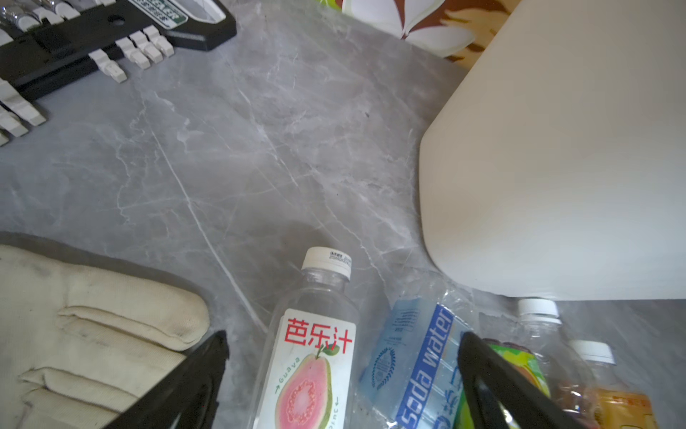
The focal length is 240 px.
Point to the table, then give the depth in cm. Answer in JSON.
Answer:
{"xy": [259, 148], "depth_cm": 24.9}

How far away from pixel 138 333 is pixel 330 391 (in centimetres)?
13.4

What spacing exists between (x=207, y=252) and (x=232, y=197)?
0.051 metres

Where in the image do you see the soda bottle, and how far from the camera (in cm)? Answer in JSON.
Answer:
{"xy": [419, 363], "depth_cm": 16.2}

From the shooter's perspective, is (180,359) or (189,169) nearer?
(180,359)

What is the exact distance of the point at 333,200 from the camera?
0.252 metres

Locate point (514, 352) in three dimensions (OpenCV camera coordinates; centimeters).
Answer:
(13.0, 9.9, 18.0)

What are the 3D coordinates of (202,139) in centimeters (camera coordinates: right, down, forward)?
(-13.7, -6.6, 23.5)

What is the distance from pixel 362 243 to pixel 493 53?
0.186 metres

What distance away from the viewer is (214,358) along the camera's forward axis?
86mm

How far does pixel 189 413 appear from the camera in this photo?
7.9 centimetres

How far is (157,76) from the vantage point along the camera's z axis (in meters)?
0.246

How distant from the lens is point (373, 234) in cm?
25.0

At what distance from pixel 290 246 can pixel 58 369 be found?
157 millimetres

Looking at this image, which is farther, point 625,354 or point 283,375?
point 625,354

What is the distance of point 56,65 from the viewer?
0.206m

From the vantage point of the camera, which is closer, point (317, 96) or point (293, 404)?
point (293, 404)

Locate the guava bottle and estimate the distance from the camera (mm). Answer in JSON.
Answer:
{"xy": [308, 356], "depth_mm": 154}

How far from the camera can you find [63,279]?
0.507ft

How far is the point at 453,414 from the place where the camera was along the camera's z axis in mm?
157
